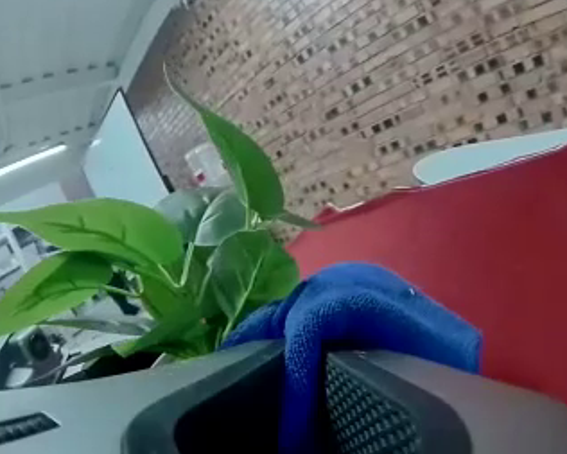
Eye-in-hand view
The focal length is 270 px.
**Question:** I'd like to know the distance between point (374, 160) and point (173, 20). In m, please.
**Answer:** approximately 2.478 metres

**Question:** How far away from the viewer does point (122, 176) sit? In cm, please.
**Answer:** approximately 209.5 centimetres

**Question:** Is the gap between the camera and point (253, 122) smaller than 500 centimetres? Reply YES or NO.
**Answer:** YES

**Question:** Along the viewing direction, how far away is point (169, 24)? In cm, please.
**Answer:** approximately 231.1 centimetres

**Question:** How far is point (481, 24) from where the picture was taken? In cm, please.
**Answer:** approximately 98.5 centimetres

